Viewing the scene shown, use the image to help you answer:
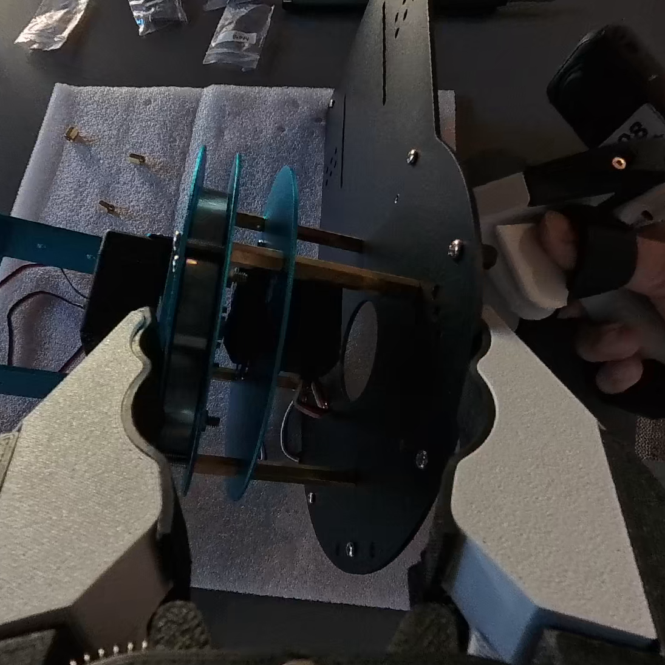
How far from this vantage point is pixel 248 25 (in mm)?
367

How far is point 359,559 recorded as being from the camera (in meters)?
0.149

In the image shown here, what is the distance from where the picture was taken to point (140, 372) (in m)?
0.102

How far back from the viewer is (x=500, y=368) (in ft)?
0.343

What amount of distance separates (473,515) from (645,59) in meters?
0.277

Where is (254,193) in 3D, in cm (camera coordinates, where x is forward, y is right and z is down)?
(31.1, -5.0, -8.6)

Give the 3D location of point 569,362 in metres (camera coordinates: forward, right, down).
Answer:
(0.246, 0.117, 0.016)

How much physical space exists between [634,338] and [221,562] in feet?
0.705

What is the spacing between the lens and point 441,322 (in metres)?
0.129

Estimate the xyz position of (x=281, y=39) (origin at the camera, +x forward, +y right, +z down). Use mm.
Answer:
(365, -38, -213)

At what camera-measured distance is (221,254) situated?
5.02 inches

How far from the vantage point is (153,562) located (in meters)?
0.068

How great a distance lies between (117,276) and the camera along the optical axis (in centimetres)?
15.7

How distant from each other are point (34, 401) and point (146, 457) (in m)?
0.234

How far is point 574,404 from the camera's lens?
0.094 meters
